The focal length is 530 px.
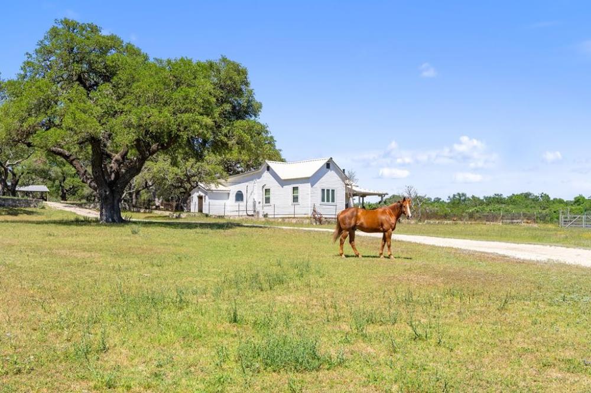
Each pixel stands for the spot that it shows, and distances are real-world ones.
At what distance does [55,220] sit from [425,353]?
3420 centimetres

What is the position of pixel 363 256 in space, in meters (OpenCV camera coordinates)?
(2.33, 2.04, 18.12)

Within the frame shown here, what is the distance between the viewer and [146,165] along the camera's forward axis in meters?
59.9

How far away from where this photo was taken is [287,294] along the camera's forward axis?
11.0 meters

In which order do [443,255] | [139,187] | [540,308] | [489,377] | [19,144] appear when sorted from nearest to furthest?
[489,377]
[540,308]
[443,255]
[19,144]
[139,187]

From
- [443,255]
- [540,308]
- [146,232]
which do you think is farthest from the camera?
[146,232]

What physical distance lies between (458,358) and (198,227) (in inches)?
1145

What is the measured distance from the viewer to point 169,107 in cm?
3041

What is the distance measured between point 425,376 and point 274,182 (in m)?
48.4

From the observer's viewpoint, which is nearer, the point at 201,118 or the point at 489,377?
the point at 489,377

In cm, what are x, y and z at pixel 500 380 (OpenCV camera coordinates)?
(233, 209, 604)

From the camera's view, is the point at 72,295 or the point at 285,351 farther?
the point at 72,295

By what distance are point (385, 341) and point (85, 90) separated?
1187 inches

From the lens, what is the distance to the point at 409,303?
1004cm

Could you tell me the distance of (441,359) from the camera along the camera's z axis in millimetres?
6746

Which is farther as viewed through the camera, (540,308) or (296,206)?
(296,206)

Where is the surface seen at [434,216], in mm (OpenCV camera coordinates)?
(14996, 2206, 57531)

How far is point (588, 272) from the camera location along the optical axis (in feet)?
48.8

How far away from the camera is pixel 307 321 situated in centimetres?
858

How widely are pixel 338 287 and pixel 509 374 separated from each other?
5.71 metres

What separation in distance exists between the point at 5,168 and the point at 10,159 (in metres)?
1.62

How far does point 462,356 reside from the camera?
6.88m

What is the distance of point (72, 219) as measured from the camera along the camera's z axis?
39.6m
